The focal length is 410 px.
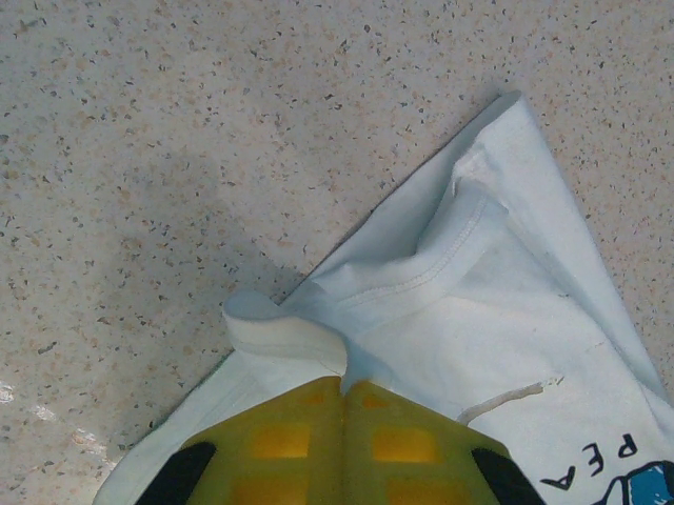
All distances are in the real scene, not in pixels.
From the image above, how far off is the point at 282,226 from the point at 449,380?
134 millimetres

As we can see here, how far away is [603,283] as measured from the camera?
275 mm

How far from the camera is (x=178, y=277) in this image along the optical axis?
18.8 cm

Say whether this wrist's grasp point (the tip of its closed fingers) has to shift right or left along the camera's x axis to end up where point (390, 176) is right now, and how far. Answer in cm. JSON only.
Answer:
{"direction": "right", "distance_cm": 2.7}

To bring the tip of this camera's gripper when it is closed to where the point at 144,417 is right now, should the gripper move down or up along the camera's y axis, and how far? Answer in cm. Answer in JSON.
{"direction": "down", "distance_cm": 4.4}

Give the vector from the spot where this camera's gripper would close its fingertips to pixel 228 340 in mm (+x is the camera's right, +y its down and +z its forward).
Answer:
(-55, 9, 108)

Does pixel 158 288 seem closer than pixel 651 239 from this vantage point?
Yes

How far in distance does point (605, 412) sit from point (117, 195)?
13.11 inches

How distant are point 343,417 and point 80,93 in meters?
0.168

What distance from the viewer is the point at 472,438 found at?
0.216 feet

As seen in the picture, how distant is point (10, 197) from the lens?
161mm

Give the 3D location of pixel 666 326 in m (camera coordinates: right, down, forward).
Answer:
(0.263, 0.060, 0.324)

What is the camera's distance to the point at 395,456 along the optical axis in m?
0.071

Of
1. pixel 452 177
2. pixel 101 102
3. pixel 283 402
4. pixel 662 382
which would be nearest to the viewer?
pixel 283 402

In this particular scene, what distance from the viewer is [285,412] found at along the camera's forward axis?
7.4 centimetres

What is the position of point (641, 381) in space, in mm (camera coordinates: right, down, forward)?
(232, 99, 309)

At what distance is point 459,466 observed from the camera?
2.30 inches

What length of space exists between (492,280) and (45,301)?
0.219 m

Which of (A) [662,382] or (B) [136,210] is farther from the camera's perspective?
(A) [662,382]

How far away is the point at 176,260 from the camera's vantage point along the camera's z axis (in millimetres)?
187

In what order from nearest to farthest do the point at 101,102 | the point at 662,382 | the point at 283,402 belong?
1. the point at 283,402
2. the point at 101,102
3. the point at 662,382

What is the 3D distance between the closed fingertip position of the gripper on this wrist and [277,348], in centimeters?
8.2

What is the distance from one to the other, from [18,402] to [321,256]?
147 mm

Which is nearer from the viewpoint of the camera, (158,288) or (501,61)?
(158,288)

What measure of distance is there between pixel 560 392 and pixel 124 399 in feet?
0.853

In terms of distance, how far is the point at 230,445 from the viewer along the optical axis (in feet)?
0.209

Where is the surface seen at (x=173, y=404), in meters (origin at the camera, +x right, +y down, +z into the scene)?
(-0.079, 0.074, 0.197)
